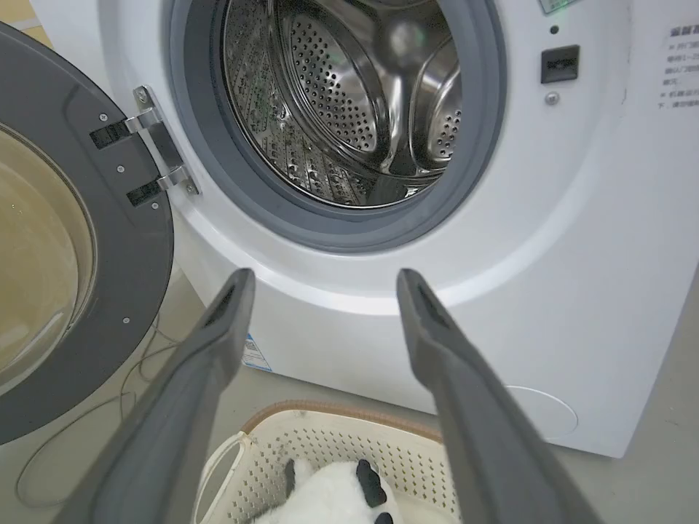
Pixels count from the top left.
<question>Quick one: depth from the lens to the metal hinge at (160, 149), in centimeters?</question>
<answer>41.5 centimeters</answer>
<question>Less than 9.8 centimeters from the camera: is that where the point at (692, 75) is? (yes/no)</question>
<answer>no</answer>
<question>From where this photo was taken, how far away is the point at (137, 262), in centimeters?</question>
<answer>42.5 centimeters</answer>
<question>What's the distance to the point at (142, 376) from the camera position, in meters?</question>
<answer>0.798 meters</answer>
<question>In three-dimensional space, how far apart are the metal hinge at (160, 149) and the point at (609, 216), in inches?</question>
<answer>18.0 inches</answer>
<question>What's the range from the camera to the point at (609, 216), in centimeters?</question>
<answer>28.0 centimeters</answer>
